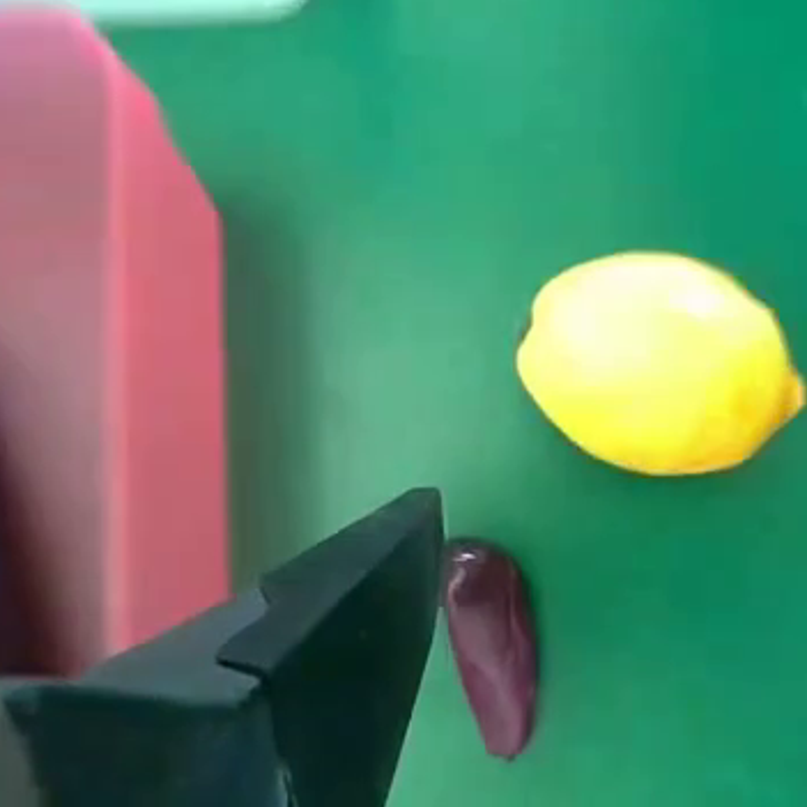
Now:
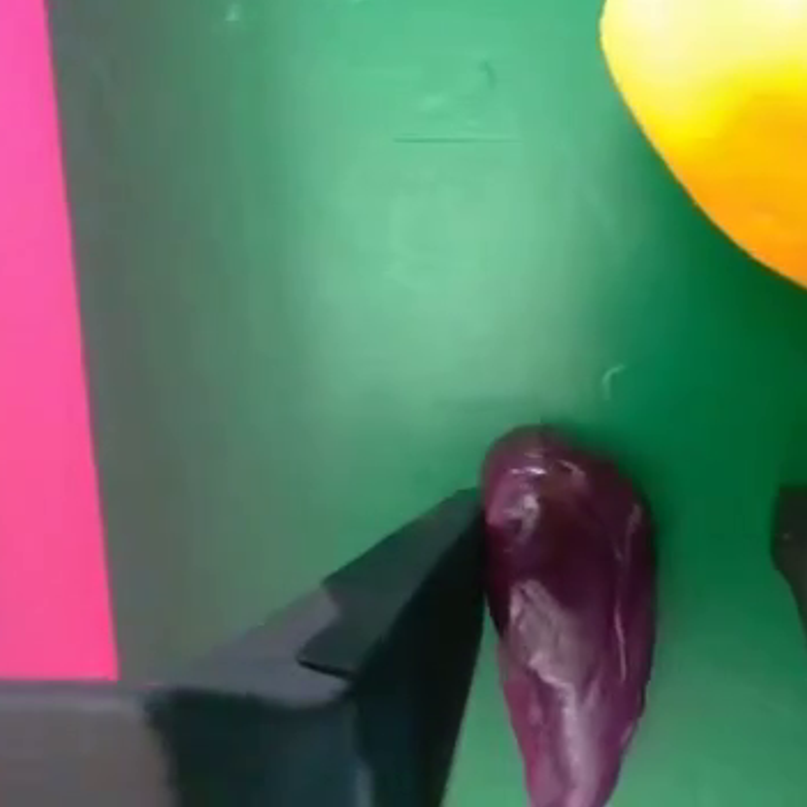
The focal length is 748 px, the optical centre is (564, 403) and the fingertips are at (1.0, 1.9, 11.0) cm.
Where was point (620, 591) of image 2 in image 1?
[512, 612]
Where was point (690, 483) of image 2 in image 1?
[549, 567]
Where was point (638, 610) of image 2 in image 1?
[525, 625]
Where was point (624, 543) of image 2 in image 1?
[510, 586]
